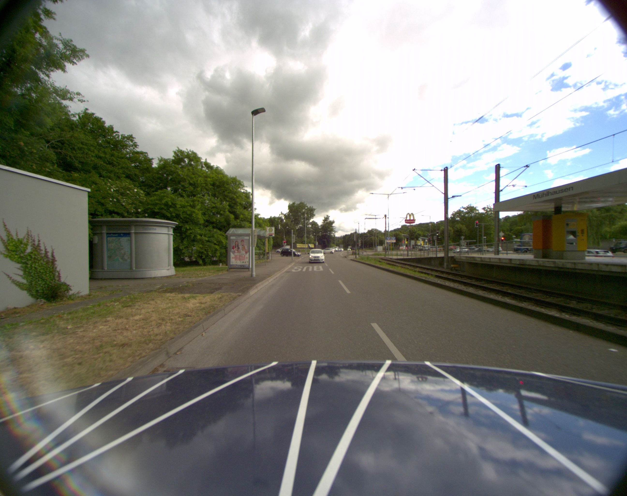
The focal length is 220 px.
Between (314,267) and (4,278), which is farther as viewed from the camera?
(314,267)

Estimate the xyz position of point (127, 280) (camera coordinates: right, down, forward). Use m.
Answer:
(-8.79, 1.39, 10.36)

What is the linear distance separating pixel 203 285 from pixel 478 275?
47.2 ft

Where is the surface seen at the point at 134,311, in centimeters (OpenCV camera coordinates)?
(-446, 150, 544)

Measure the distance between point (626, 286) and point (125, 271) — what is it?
18510 millimetres

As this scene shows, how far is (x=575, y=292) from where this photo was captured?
769 cm

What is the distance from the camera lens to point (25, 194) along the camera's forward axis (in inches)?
220

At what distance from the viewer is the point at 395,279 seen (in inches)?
435

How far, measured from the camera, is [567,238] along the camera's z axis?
927 cm

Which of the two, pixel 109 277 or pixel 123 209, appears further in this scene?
pixel 123 209

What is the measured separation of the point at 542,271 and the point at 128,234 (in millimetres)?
17469

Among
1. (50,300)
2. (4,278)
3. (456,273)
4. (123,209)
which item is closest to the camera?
(4,278)

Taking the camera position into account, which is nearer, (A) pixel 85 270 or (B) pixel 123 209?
(A) pixel 85 270

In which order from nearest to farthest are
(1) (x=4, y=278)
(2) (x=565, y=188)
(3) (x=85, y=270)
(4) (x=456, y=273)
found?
(1) (x=4, y=278), (3) (x=85, y=270), (2) (x=565, y=188), (4) (x=456, y=273)

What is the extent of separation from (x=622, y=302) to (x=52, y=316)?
50.5 feet

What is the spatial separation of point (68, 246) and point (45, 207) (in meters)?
1.21

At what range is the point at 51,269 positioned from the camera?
6126 millimetres

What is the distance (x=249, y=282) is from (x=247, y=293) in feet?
7.72

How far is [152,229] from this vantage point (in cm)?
1077

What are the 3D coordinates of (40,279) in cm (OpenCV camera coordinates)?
(-733, 76, 588)

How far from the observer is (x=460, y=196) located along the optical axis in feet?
51.8

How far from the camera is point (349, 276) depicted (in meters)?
12.6

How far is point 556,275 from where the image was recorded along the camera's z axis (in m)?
8.33
